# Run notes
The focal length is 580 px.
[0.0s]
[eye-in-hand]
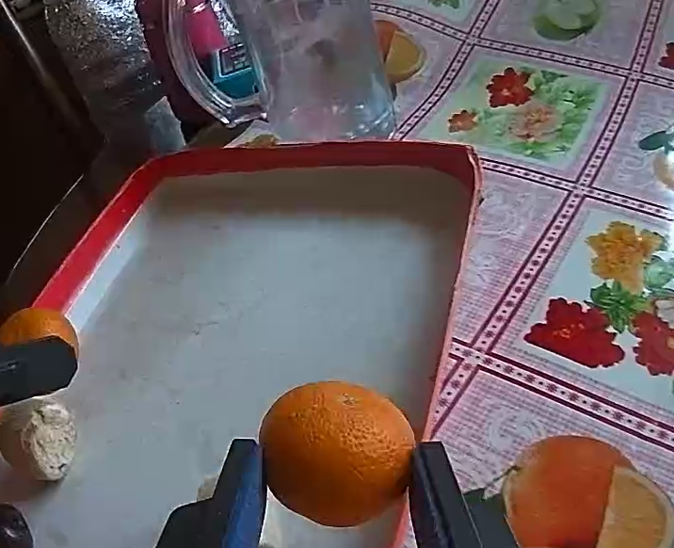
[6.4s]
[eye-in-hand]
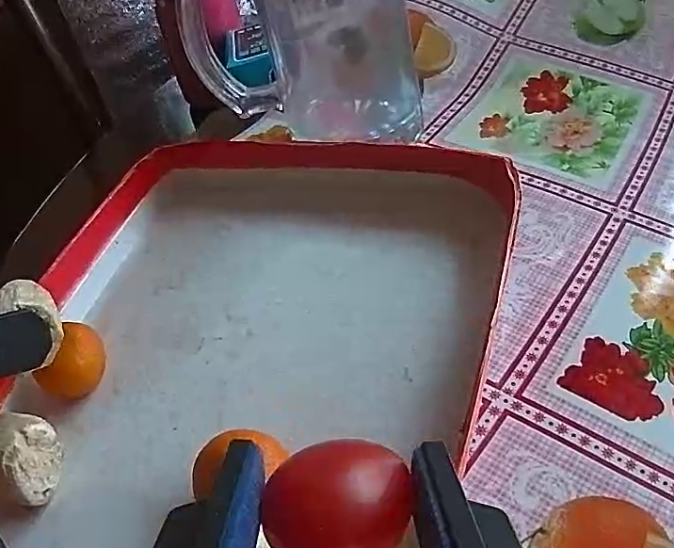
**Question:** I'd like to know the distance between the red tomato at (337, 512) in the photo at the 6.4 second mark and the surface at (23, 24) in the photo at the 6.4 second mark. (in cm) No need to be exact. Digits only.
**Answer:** 68

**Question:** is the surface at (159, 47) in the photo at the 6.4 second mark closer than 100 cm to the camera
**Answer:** yes

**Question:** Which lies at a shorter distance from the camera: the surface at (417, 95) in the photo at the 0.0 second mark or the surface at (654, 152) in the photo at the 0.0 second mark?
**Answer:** surface at (654, 152) in the photo at the 0.0 second mark

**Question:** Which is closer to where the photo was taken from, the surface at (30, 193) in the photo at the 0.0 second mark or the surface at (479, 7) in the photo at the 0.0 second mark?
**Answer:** surface at (479, 7) in the photo at the 0.0 second mark

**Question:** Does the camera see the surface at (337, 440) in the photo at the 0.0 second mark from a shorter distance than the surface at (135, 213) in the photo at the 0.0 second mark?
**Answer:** yes

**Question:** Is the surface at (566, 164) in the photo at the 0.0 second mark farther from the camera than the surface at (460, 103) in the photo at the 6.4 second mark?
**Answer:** no

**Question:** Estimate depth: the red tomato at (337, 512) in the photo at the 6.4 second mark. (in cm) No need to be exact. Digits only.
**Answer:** 10

